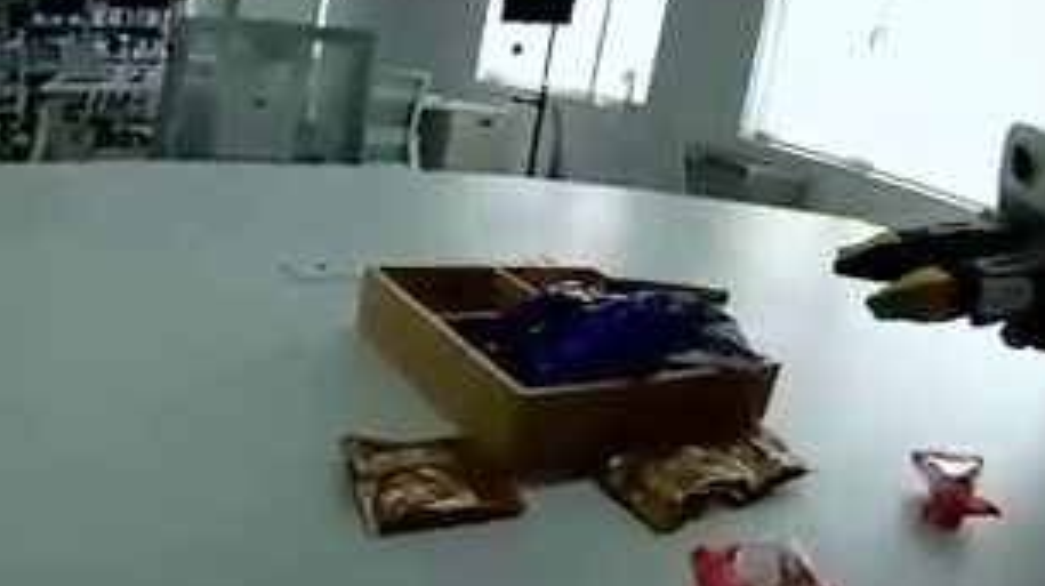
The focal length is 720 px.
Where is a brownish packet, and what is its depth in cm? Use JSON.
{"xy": [409, 484], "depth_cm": 31.0}
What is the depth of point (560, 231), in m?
0.940
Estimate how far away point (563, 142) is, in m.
1.751
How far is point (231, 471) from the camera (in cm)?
30.6
